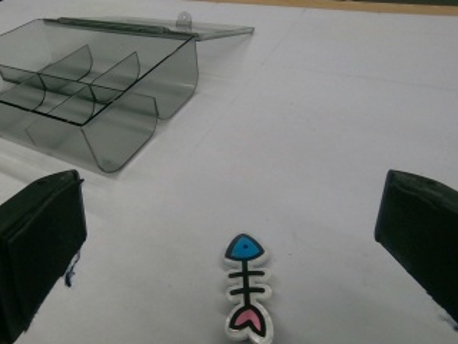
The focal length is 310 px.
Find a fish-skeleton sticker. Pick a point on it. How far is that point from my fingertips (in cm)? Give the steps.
Where the fingertips would meet: pixel (228, 190), depth ≈ 11.2 cm
Fish-skeleton sticker: pixel (249, 320), depth ≈ 11.5 cm
Ahead = object depth - fingertip depth = 11.5 - 11.2 = 0.3 cm
Right of the fingertips ≈ 0.8 cm
Down from the fingertips ≈ 4.9 cm
Straight-line distance = √(ahead² + right² + down²) = √(0.3² + 0.8² + 4.9²) = 5.0 cm
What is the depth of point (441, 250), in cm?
6.9
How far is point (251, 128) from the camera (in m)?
0.217
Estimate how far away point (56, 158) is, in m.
0.214
